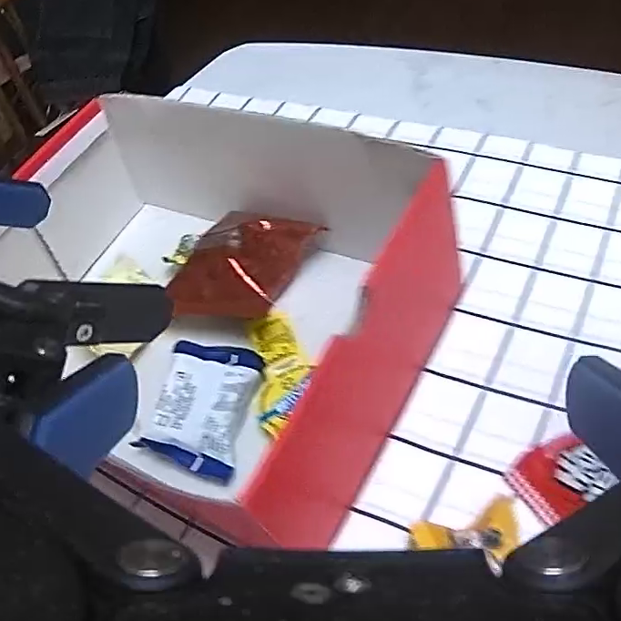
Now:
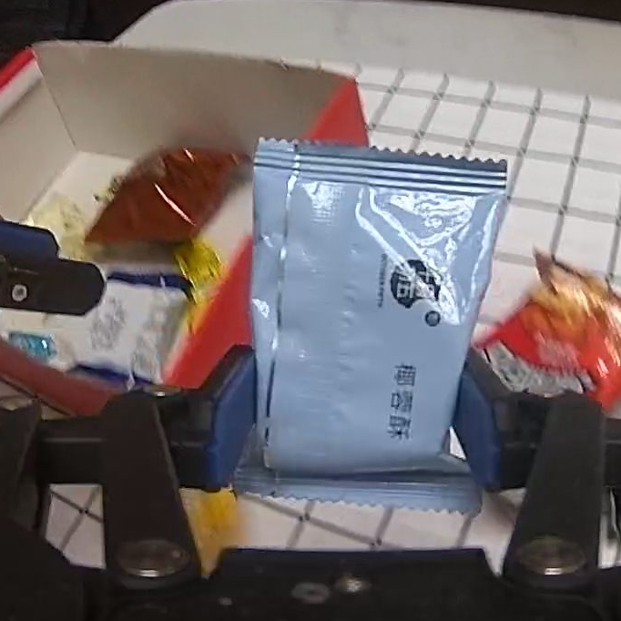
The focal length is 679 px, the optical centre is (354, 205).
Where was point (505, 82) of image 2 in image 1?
[590, 151]
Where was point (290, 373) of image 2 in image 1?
hidden
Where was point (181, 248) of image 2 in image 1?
[255, 323]
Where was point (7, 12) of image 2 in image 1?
[70, 40]
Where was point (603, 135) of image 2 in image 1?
out of view
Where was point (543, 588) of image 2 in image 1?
on the gripper
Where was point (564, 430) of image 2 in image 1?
on the gripper
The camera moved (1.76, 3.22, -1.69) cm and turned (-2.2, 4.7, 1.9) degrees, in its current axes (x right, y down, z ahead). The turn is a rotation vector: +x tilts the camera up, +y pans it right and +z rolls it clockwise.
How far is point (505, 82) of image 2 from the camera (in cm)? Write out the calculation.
Same point in image 1: (590, 151)
Lens distortion: too large to triangulate
Depth by eye ≈ 52.2 cm
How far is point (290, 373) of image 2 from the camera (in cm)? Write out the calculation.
Same point in image 1: hidden, so can't triangulate
Depth by eye ≈ 13.6 cm
